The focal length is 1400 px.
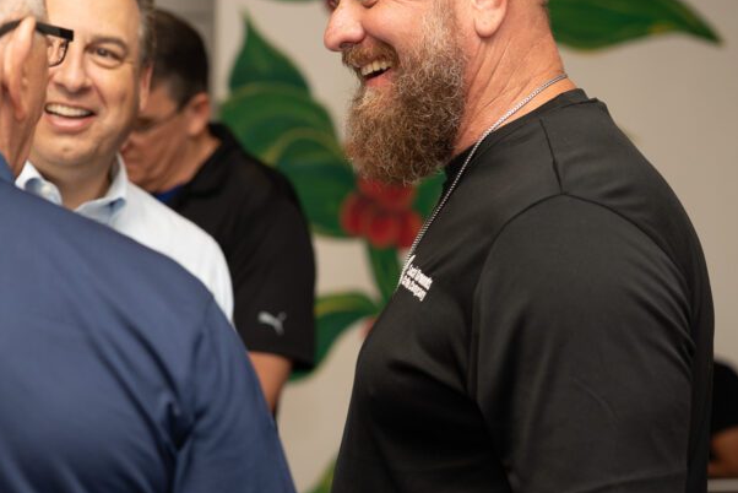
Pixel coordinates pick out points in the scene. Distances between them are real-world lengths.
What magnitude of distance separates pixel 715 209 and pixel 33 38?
4063 millimetres

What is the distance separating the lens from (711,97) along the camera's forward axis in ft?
16.6

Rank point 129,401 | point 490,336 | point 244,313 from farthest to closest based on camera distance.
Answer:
1. point 244,313
2. point 490,336
3. point 129,401

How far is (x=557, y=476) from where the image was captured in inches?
55.2

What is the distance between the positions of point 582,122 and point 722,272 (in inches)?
142

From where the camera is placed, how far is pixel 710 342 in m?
1.63

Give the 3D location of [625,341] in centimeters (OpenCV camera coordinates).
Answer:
(25, 9, 140)

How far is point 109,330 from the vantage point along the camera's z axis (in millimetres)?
1212

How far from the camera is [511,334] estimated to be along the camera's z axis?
4.67 feet

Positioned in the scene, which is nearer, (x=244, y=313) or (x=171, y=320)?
(x=171, y=320)

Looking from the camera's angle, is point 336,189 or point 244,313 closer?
point 244,313

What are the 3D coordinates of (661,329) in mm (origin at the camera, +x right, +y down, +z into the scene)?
(295, 83, 1420)

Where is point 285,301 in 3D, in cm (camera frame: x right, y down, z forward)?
(-18, 12, 302)

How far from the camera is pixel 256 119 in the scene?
4.75 meters

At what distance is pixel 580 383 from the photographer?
1.39m

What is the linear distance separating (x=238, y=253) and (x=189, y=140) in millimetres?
331

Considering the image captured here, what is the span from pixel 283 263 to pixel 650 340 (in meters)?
1.74

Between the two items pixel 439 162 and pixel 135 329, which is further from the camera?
pixel 439 162

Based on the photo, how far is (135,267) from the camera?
125 centimetres

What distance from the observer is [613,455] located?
1.39m

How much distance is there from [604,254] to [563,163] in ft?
0.50

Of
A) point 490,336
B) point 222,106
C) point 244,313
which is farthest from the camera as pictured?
point 222,106

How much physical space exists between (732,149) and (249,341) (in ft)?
8.77
